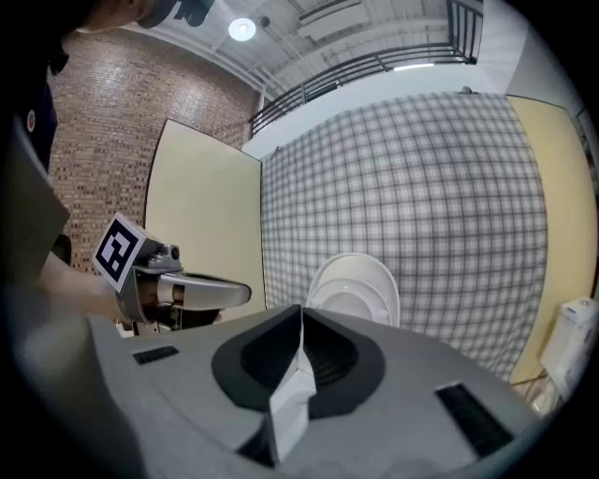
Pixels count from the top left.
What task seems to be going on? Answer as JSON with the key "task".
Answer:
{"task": "handling items with hand-held grippers over a checked tablecloth"}
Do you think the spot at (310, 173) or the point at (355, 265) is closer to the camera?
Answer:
The closer one is the point at (355, 265).
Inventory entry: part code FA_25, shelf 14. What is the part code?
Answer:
The part code is FA_25.
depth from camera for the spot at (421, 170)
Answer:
Around 18.9 inches.
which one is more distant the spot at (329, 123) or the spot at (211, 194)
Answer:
I think the spot at (211, 194).
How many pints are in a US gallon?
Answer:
There are 8 pints in a US gallon.
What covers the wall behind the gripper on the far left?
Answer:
Brown brick pattern
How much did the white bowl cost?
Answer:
Can't tell from the photo
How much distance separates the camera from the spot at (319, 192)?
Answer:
Close to 31.5 inches.
